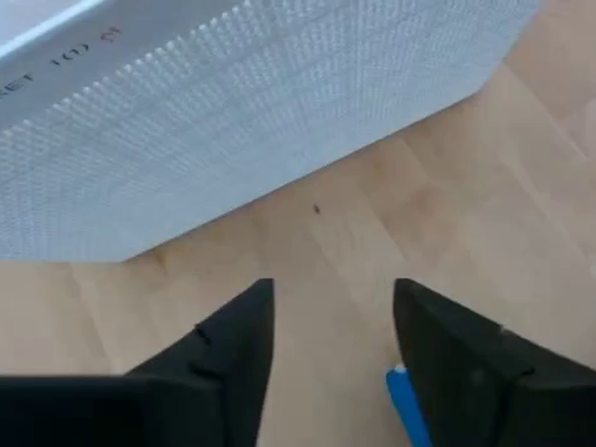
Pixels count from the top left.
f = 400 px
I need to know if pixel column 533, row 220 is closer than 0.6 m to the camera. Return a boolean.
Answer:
True
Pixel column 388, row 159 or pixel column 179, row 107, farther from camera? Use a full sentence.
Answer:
Comparing how far pixel column 388, row 159 and pixel column 179, row 107 are from the camera, the farther is pixel column 388, row 159.
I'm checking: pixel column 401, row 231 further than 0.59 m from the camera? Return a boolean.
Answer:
False
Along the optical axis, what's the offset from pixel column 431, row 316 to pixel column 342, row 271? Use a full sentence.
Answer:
Along the optical axis, pixel column 342, row 271 is offset behind pixel column 431, row 316 by 0.213 m.
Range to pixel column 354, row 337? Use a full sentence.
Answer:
The photo places pixel column 354, row 337 at a depth of 0.286 m.
